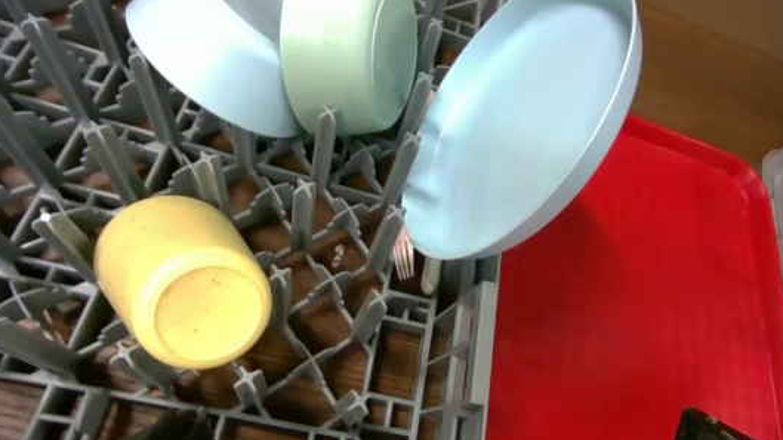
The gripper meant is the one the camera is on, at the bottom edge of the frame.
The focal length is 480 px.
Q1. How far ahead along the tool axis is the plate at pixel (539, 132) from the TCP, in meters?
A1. Roughly 0.22 meters.

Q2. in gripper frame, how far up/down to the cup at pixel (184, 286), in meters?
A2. You'd move 0.02 meters down.

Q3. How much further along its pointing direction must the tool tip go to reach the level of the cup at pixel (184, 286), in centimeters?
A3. I'd say 10 centimeters.

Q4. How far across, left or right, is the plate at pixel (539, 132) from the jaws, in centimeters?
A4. About 6 centimeters to the right, I think.

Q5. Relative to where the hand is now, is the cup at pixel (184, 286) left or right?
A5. I'm going with left.

